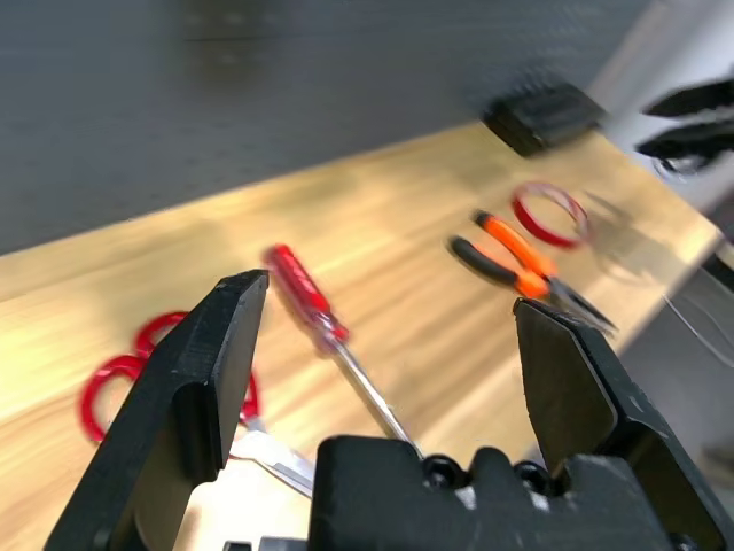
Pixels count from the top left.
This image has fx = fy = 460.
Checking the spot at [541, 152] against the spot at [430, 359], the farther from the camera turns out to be the spot at [541, 152].
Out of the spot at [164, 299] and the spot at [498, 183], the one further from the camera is the spot at [498, 183].
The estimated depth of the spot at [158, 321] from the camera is 10.9 inches.
